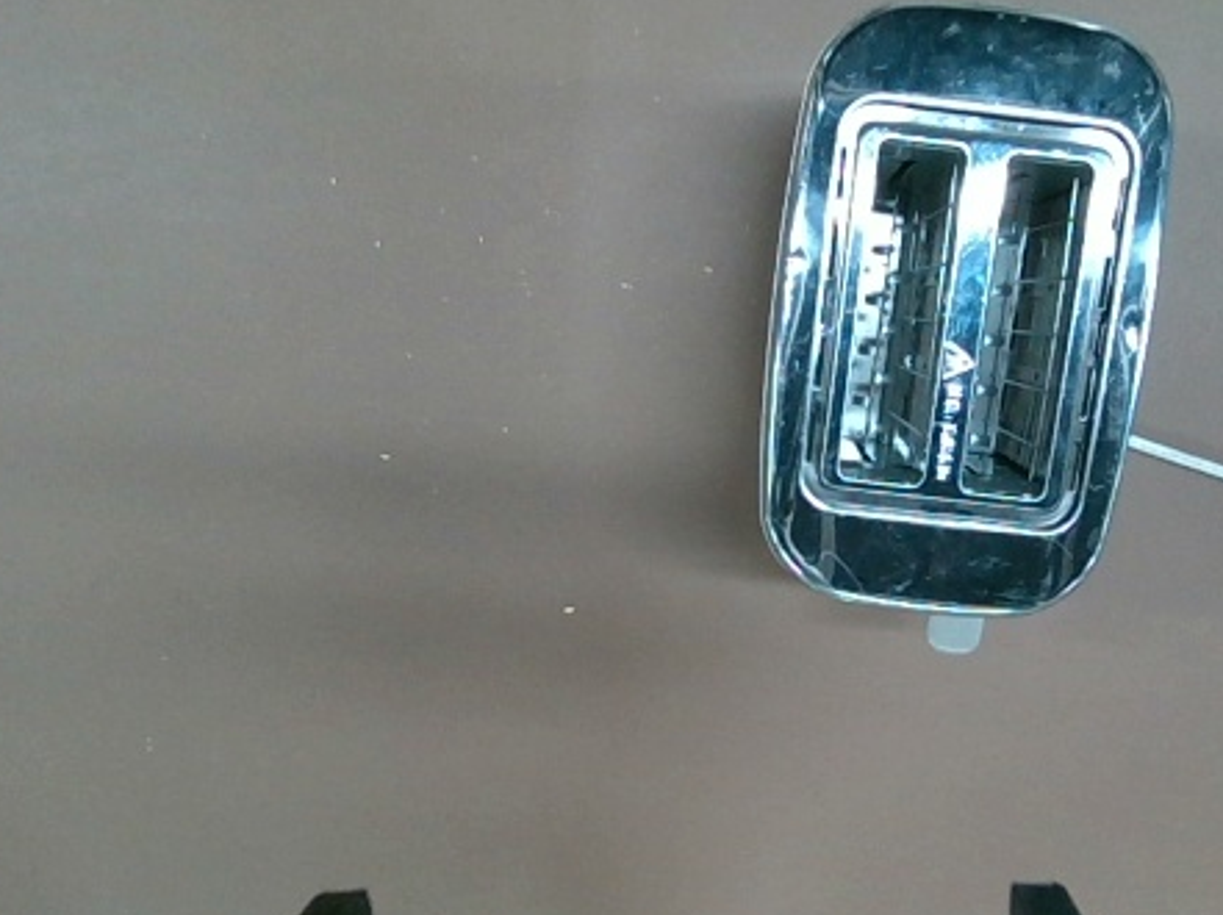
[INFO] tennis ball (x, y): Not found
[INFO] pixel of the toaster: [969, 389]
